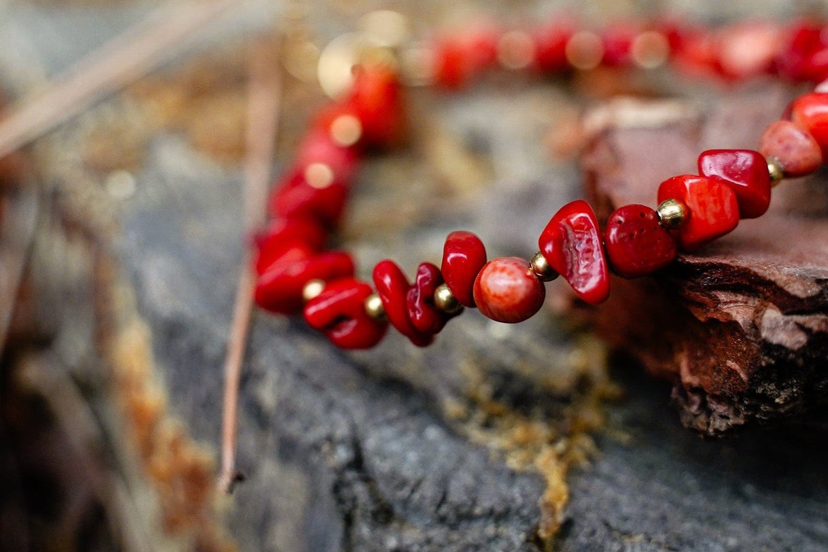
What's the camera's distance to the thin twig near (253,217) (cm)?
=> about 14.5 centimeters
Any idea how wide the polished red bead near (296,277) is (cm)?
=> about 0.5 centimeters
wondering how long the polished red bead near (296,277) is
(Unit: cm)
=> about 1.0 centimeters
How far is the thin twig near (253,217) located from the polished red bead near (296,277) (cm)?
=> about 2.0 centimeters
